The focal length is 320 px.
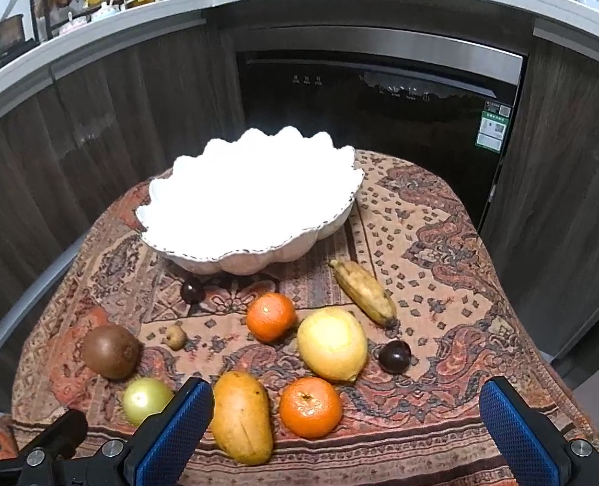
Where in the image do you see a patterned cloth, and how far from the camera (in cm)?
(446, 259), 34.3 cm

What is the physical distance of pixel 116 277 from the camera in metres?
0.381

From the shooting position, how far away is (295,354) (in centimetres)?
28.2

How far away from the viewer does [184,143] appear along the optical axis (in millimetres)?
708

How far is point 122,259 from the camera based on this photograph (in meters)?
0.407

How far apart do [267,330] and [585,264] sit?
23.06 inches

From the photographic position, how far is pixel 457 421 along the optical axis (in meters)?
0.204

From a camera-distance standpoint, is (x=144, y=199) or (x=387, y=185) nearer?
(x=387, y=185)

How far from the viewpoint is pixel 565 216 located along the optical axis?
418mm

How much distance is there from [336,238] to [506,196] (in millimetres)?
340

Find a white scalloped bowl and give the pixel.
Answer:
[248,197]

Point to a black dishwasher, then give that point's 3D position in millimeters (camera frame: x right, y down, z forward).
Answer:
[378,98], at (133, -268, 534)

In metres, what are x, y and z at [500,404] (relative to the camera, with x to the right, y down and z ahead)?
(0.063, 0.050, 0.078)

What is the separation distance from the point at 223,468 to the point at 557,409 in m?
0.302

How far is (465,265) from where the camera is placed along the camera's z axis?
1.085 ft

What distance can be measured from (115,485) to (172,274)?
13.55 inches

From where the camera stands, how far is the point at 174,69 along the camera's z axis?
597 mm

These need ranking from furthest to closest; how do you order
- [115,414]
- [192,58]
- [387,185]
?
[192,58], [387,185], [115,414]

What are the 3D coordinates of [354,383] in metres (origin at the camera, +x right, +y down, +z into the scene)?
(0.045, 0.118, 0.250)

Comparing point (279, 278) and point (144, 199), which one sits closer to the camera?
point (279, 278)
